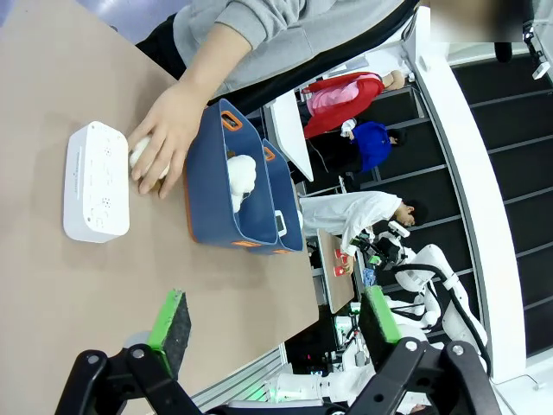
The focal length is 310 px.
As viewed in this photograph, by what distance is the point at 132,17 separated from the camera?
1.657 meters

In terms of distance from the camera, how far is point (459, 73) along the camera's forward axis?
4.290 metres

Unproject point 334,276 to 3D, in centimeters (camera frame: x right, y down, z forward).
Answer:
(45.3, 49.5, 236.1)

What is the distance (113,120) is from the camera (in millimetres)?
409

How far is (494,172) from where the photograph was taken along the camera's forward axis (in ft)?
12.825

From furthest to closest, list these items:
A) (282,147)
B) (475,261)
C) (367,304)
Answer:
(475,261), (282,147), (367,304)

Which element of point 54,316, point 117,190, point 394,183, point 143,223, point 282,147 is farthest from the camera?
point 394,183

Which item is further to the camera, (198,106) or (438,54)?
(438,54)

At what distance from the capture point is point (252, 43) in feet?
1.649

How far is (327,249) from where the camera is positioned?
7.536 feet

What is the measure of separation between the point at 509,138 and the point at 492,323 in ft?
9.247

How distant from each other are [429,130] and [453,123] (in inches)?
17.60

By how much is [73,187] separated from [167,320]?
261mm

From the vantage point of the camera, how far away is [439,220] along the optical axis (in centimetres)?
440.8

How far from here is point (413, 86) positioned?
4.860m

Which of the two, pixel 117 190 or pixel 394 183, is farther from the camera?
pixel 394 183

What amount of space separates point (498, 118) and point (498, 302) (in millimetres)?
2835

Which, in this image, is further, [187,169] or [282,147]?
[282,147]

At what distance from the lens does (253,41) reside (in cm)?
50.3

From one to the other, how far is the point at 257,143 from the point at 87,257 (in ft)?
1.622

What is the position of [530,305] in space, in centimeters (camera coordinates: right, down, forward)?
(378.8, 139.5, 341.6)

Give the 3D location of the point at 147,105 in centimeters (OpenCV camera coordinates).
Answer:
(-22.5, -18.5, 49.4)

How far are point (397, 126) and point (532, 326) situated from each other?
397.8 cm
